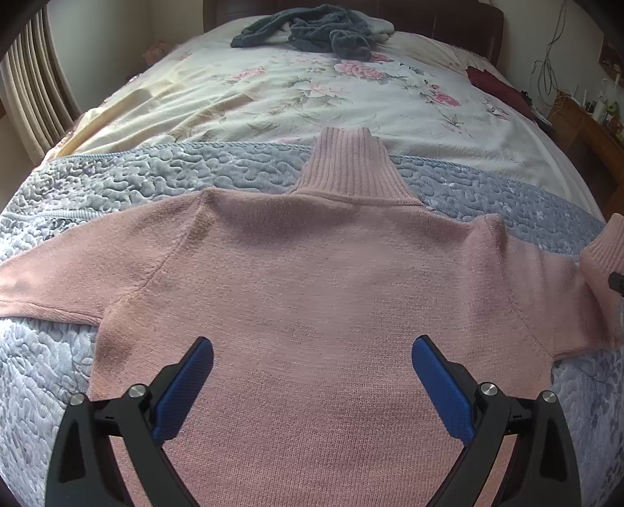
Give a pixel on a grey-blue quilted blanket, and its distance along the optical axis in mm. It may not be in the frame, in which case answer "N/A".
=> (130, 181), 282 millimetres
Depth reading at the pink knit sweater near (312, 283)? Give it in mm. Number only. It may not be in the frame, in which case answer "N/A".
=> 224
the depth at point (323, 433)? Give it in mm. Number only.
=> 148
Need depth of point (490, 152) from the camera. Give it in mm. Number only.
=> 369
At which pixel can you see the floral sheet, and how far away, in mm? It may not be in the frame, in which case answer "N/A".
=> (292, 100), 442 millimetres
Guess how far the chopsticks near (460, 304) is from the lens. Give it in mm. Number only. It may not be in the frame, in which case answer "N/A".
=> N/A
